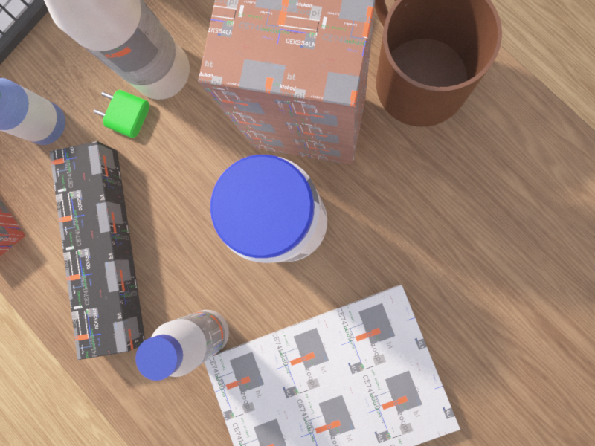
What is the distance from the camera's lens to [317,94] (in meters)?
0.287

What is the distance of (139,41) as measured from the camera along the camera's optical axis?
0.385 m

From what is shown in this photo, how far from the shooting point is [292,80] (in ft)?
0.948

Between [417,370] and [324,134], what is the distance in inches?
8.79

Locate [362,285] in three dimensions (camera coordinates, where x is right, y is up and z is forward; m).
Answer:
(0.060, -0.058, 0.455)

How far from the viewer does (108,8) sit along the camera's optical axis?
340 mm

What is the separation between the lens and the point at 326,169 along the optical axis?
1.529 ft

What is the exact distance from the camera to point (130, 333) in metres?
0.444

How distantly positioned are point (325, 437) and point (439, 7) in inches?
14.96

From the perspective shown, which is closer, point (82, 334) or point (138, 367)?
point (138, 367)

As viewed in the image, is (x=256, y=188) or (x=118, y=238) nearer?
(x=256, y=188)

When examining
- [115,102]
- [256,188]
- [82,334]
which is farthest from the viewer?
[115,102]

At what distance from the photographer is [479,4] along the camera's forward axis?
0.373 m

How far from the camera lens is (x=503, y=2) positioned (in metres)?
1.270

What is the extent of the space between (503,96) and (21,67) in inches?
18.86

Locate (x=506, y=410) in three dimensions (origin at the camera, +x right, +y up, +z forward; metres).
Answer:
(0.185, -0.166, 0.434)

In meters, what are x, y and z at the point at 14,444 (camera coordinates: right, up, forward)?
(-0.761, -0.597, 1.322)

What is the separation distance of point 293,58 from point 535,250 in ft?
0.952

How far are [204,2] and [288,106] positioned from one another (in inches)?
9.76

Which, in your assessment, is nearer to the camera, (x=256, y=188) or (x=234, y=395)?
(x=256, y=188)

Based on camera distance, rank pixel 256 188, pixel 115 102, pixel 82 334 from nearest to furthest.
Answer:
pixel 256 188
pixel 82 334
pixel 115 102

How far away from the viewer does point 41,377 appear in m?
1.327

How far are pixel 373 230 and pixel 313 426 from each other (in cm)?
18.5
